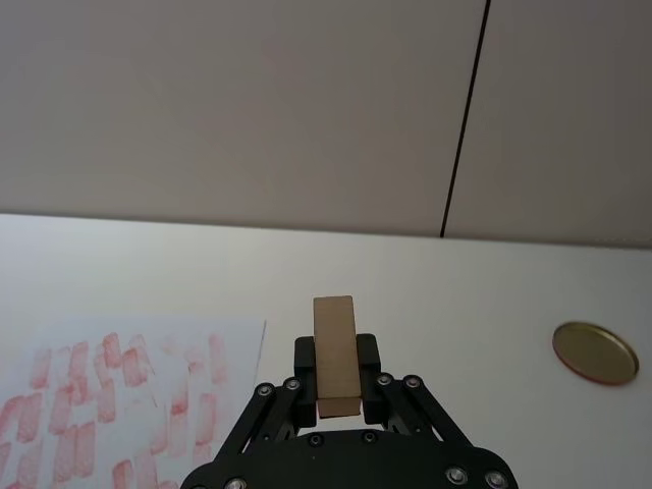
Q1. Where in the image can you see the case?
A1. I don't see any case in this image.

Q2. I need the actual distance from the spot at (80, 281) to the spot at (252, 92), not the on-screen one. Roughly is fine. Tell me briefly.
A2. That's roughly 11 inches.

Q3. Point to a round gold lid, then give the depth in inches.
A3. (594, 352), 14 inches

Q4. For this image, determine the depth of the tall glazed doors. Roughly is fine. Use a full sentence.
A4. The camera can't see the tall glazed doors from here.

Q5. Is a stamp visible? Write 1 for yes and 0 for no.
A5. 1

